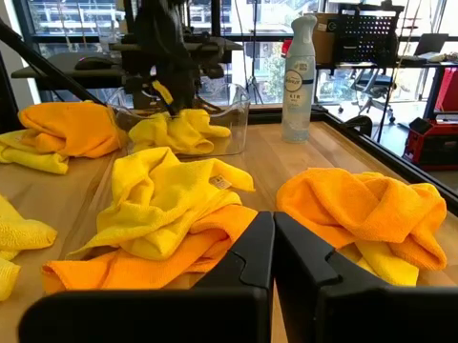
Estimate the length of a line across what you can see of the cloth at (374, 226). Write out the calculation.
Real size ≈ 17.4 cm
Endpoints: (276, 205), (435, 239)
Size in the image = √((435 - 276)² + (239 - 205)²) = 163 px
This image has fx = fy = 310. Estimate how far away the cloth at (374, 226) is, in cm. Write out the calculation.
Distance = focal length × real size / size in the image = 310 × 17.4 / 163 = 33.1 cm
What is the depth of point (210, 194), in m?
0.362
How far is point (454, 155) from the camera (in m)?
2.487
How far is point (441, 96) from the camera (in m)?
3.507
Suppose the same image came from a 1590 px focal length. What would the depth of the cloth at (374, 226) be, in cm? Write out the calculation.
Distance = focal length × real size / size in the image = 1590 × 17.4 / 163 = 169.7 cm
